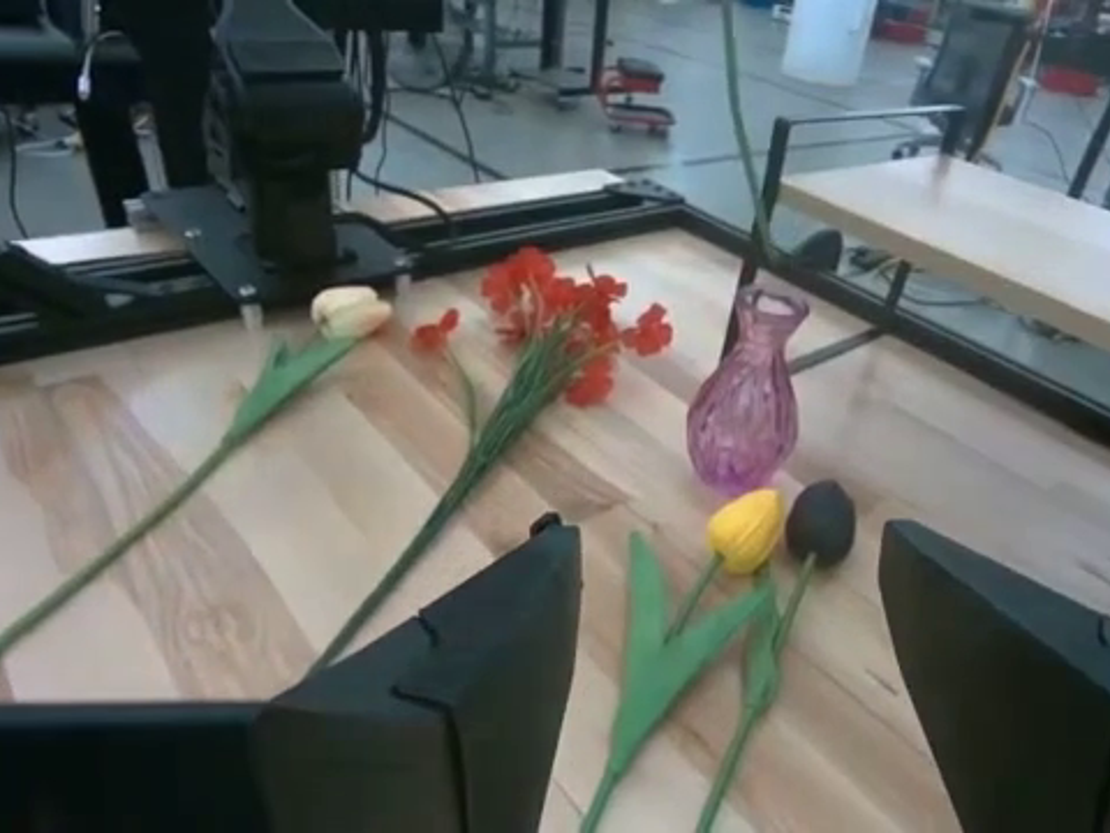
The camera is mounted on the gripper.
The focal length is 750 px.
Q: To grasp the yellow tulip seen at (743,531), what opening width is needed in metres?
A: 0.041 meters.
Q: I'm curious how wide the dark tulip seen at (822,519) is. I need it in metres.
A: 0.033 meters.
